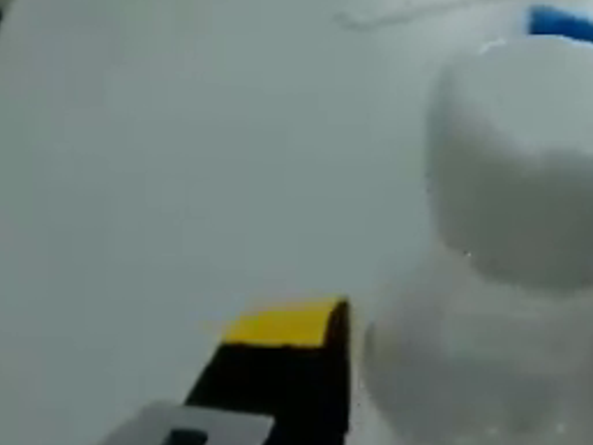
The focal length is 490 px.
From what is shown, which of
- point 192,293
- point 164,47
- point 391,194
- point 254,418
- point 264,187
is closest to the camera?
point 254,418

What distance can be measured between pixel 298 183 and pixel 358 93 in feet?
0.348

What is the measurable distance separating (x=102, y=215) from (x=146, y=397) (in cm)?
13.3

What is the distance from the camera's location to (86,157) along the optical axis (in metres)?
0.357

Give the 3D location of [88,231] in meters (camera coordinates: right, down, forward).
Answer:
(-0.138, 0.014, 0.302)

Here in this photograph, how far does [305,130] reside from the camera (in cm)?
34.4

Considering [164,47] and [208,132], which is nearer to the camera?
[208,132]

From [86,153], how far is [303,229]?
19.7 centimetres

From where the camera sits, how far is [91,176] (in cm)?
34.0

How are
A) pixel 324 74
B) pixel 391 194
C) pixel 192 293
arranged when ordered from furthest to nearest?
1. pixel 324 74
2. pixel 391 194
3. pixel 192 293

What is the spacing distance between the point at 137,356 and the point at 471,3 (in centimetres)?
47.2

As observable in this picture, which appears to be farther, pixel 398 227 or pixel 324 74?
pixel 324 74

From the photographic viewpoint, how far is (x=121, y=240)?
0.292m

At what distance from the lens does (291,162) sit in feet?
1.053

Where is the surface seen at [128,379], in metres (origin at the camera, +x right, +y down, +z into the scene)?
(-0.089, 0.079, 0.227)

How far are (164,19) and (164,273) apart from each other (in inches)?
14.46

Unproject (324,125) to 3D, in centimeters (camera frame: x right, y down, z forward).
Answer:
(1.9, -6.8, 34.4)

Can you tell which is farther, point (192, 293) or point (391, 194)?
point (391, 194)

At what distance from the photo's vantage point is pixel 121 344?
0.241 metres

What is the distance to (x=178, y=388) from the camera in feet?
0.725

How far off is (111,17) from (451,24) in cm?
42.4

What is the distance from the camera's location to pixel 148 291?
0.264 m

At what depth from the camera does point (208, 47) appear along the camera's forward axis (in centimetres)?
46.0
